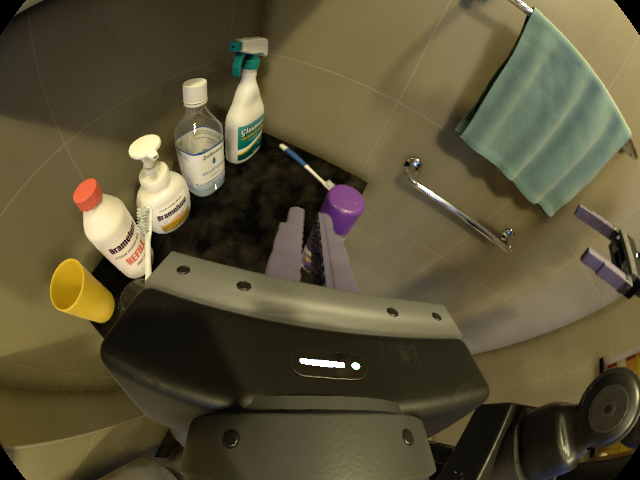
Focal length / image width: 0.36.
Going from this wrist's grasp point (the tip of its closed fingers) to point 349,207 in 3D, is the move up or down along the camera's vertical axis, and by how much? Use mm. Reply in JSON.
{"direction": "up", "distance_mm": 23}

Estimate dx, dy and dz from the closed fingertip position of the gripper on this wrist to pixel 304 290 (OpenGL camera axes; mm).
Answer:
(5, -30, 112)

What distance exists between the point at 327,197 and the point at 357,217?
41mm

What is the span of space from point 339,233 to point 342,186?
57mm

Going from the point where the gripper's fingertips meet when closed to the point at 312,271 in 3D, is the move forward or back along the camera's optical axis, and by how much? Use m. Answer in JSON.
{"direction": "back", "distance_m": 0.047}

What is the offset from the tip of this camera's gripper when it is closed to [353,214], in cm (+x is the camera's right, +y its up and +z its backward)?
(4.7, 1.5, -6.3)

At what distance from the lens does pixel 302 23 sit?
305 millimetres

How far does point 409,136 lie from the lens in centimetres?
41.6

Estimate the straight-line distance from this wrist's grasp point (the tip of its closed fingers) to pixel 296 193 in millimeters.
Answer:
291

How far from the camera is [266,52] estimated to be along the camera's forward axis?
314mm

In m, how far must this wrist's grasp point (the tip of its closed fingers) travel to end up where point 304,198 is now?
0.285

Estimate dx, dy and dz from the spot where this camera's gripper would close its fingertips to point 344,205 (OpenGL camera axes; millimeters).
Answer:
(37, 25, -63)

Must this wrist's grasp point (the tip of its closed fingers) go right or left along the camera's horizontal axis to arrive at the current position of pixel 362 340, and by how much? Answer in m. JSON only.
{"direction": "right", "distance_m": 0.022}

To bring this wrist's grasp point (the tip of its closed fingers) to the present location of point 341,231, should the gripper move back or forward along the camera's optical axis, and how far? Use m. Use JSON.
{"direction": "forward", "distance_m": 0.088}

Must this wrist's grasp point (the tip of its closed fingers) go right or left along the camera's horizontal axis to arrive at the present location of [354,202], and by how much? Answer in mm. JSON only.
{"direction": "right", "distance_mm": 49}

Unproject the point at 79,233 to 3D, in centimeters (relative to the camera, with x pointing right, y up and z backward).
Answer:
(-37.2, 1.0, -21.3)

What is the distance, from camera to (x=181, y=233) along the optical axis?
13.77 inches

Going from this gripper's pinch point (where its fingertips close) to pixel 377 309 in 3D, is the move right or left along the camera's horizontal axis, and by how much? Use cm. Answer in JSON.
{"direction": "right", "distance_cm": 3.0}

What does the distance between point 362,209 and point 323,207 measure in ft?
0.149

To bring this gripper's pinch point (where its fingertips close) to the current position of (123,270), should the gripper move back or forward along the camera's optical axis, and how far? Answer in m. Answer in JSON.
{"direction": "forward", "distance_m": 0.069}
